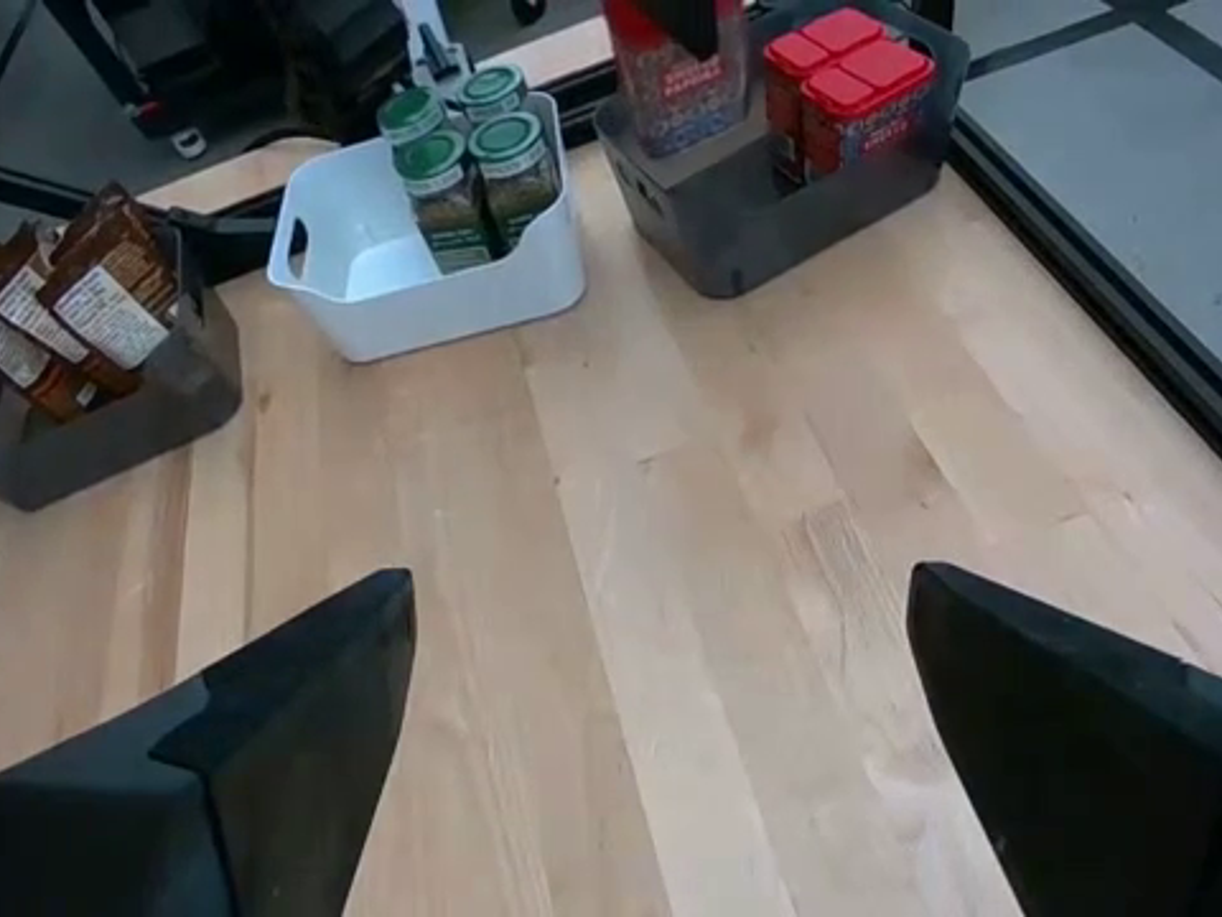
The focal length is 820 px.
How wide is the red-lidded spice box located at column 861, row 98 where the fingers would close on it? (in m) Roughly is fine. Just the number.
0.05
